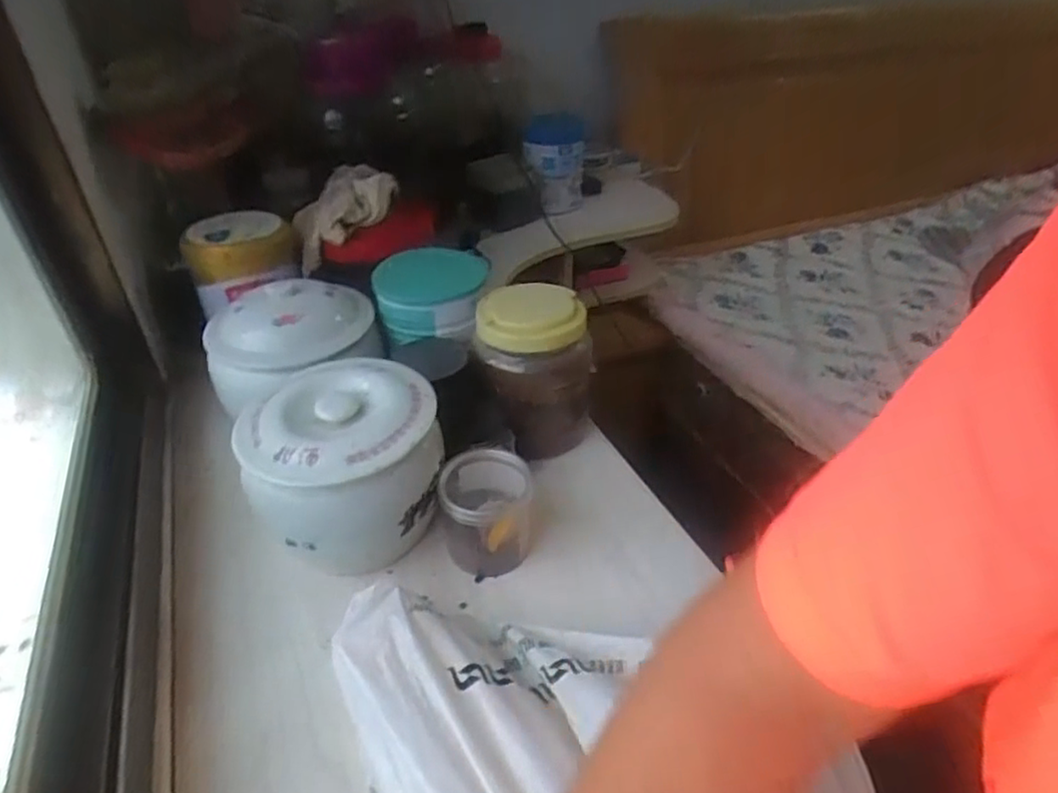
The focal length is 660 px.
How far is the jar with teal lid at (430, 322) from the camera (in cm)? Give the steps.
Edges: (431, 246), (431, 382)
Actual span ~ 15.8 cm
Span in the image = 382 - 246 = 136 px
Depth = focal length * actual span / span in the image = 660 * 15.8 / 136 = 76.7 cm
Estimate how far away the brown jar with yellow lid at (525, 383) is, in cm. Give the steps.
Edges: (521, 283), (548, 459)
Actual span ~ 20.0 cm
Span in the image = sqrt((548 - 521)**2 + (459 - 283)**2) = 178 px
Depth = focal length * actual span / span in the image = 660 * 20.0 / 178 = 74.2 cm
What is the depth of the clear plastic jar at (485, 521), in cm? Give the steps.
Edges: (485, 446), (485, 578)
Actual span ~ 12.5 cm
Span in the image = 578 - 446 = 132 px
Depth = focal length * actual span / span in the image = 660 * 12.5 / 132 = 62.5 cm
